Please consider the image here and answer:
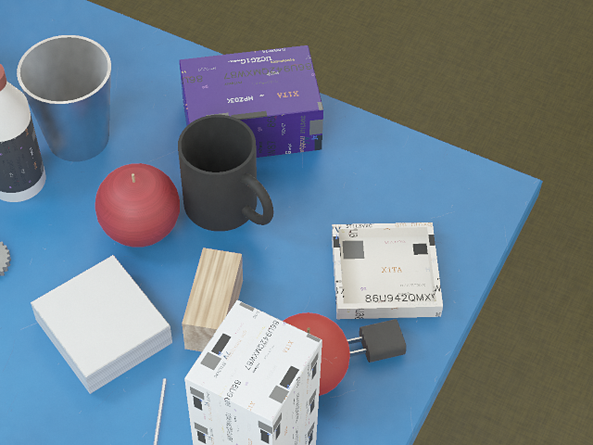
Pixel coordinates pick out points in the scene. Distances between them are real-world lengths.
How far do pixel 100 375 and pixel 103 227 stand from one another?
149mm

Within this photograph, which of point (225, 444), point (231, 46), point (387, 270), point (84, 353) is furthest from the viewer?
point (231, 46)

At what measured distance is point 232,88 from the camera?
120.2cm

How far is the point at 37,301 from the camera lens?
3.576 ft

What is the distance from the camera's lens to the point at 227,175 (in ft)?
3.638

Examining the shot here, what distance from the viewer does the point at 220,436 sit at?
2.966 feet

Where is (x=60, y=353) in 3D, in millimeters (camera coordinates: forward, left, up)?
(1094, 213, -119)

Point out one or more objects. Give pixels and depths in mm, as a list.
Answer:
- box [258,95]: 1196 mm
- cup [68,80]: 1223 mm

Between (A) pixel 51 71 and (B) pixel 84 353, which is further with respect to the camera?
(A) pixel 51 71

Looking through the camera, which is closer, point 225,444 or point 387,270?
point 225,444

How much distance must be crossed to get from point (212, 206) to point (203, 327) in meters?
0.135

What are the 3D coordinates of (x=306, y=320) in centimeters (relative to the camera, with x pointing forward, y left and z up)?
(104.3, -0.8, -8.4)

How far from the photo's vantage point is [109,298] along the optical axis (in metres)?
1.093

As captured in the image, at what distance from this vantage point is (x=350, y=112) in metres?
1.269

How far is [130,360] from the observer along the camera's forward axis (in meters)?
1.075

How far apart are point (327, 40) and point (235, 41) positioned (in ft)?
0.539

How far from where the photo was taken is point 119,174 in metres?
1.126

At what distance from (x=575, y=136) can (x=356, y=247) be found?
3.240 ft
